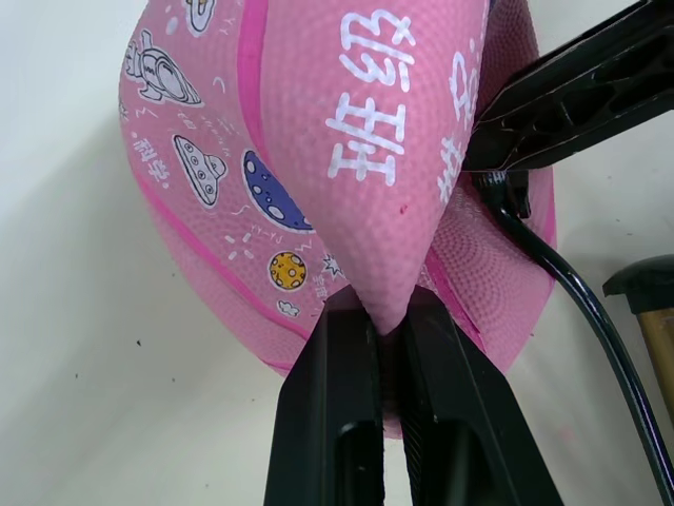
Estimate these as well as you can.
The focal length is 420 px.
How far off is the ball near (357, 158) from whoever took this picture? Answer: 63 millimetres
please estimate depth for pixel (337, 193) Answer: 63 millimetres
Please compare pixel (352, 103) and pixel (488, 183) and say which is nearer to the camera. Answer: Pixel (352, 103)
i need the depth for pixel (185, 95) Answer: 108 millimetres
Find the real distance, not the image one, between pixel (549, 112) and the ball near (357, 158). Answer: 78 millimetres
What is the depth value of pixel (670, 88)? Answer: 97 millimetres
Which one is more distant from the lens: pixel (549, 112) or pixel (419, 219)? Answer: Pixel (549, 112)
